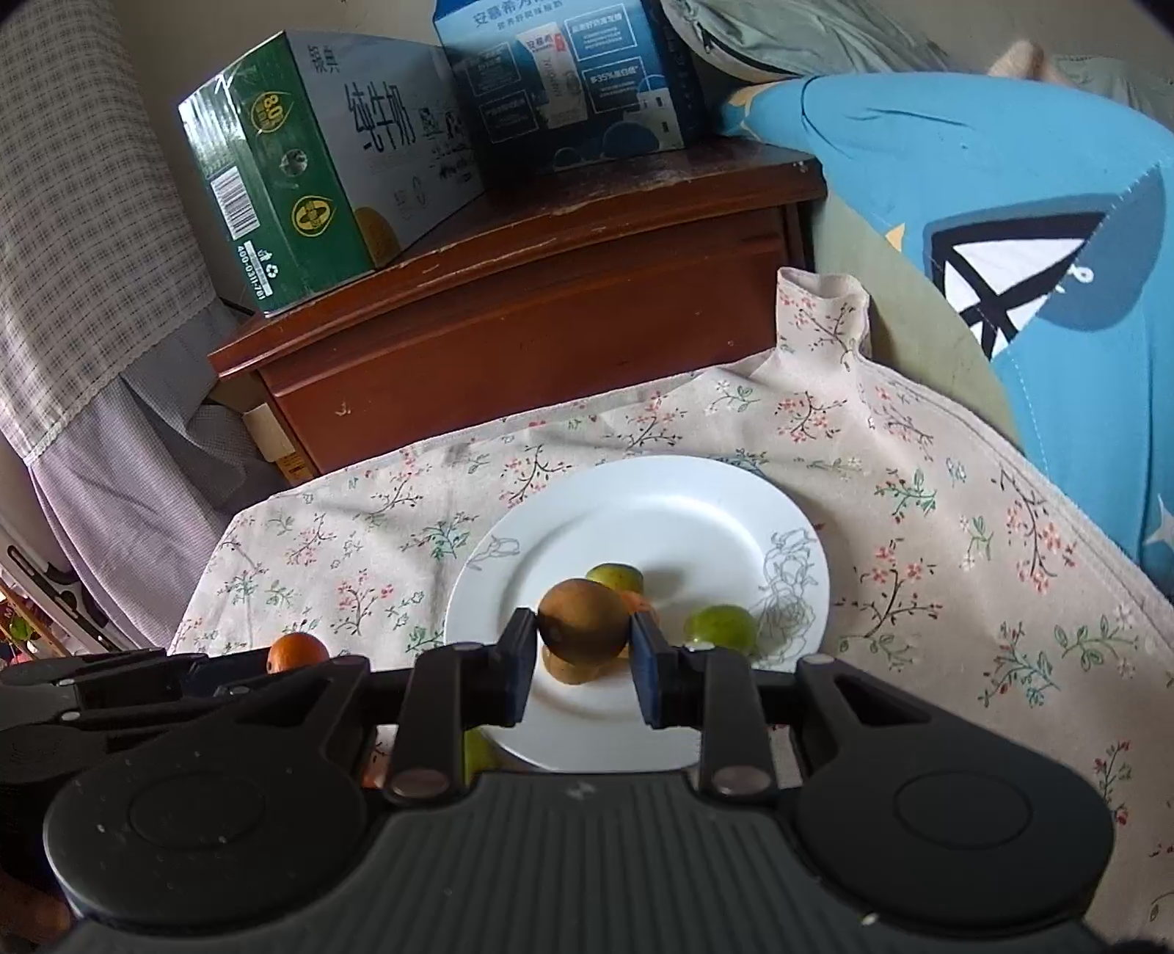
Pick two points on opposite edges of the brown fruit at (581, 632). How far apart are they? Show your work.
Actual span ≈ 2.3 cm
Endpoints: (580, 665), (585, 579)
Span in the image = √((585 - 580)² + (665 - 579)²) = 86 px
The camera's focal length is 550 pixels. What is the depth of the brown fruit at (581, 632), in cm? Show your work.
Depth = focal length × actual span / span in the image = 550 × 2.3 / 86 = 14.7 cm
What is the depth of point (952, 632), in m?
0.208
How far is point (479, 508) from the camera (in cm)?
38.3
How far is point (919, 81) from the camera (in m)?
0.157
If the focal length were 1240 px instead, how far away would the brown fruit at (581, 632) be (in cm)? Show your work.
Depth = focal length × actual span / span in the image = 1240 × 2.3 / 86 = 33.2 cm
